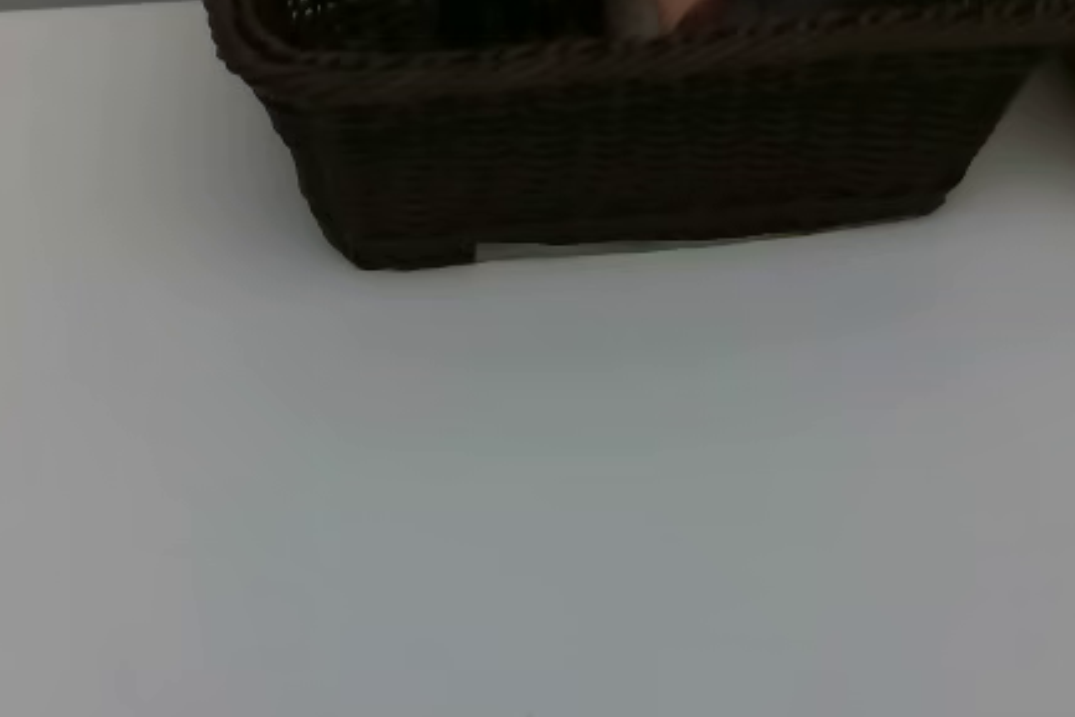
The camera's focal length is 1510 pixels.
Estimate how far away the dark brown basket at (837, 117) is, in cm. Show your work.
Actual size ≈ 26.1 cm
Opposite edges: (234, 71), (1029, 71)
Apparent size = 1029 - 234 = 795 px
Distance = focal length · actual size / apparent size = 1510 · 26.1 / 795 = 49.6 cm
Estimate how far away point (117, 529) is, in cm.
47.0
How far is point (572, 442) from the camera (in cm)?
49.8
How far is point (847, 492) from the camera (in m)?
0.487
